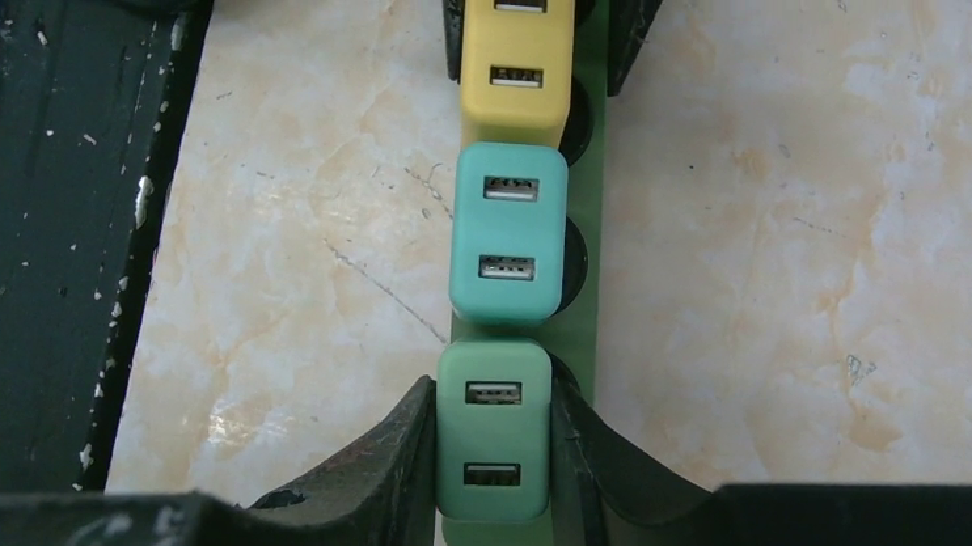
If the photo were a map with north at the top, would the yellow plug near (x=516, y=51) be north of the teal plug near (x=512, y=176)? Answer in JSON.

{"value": "yes"}

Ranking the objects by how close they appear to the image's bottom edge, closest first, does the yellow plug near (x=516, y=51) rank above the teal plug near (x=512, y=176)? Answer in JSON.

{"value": "no"}

